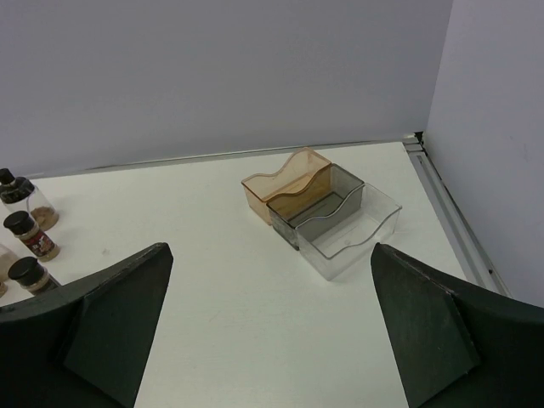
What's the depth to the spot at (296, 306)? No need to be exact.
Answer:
The depth is 20 inches.
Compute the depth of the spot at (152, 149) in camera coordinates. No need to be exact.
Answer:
Maybe 33 inches.
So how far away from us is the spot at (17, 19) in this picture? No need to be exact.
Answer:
Somewhere near 24 inches.
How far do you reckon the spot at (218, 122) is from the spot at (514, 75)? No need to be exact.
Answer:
That's roughly 22 inches.
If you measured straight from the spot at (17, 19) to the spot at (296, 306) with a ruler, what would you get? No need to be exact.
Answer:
The distance is about 28 inches.
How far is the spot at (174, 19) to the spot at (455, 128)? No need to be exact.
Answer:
About 22 inches, straight-line.
